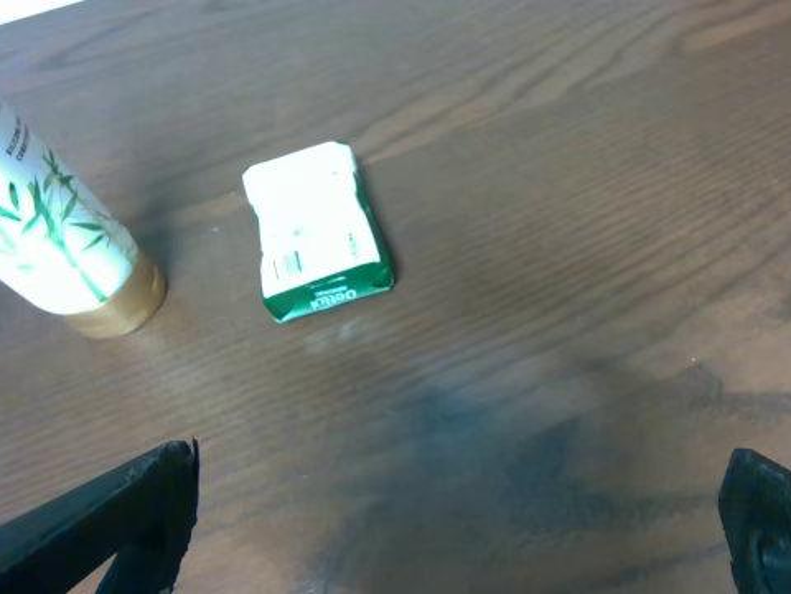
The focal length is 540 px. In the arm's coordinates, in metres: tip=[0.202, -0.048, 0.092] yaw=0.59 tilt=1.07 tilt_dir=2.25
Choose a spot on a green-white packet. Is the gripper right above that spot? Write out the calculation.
Green-white packet: pixel (323, 263)
Where the gripper would land: (502, 583)
Offset right in the image ~ -0.071 m
Offset up in the image ~ 0.121 m
Image right, in the arm's axes = (cos(yaw), sin(yaw)) = (cos(0.59), sin(0.59)) = (0.831, 0.556)
Image up, in the arm's axes = (-sin(yaw), cos(yaw)) = (-0.556, 0.831)
Move = offset right * image right + offset up * image up = -0.071 * (0.831, 0.556) + 0.121 * (-0.556, 0.831) = (-0.126, 0.061) m
Goal = tip + move = (0.202, -0.048) + (-0.126, 0.061) = (0.076, 0.013) m
Length of the move = sqrt((-0.126)**2 + 0.061**2) = 0.140 m
Lined up (within 0.02 m)? 0.140 >= 0.02, so no
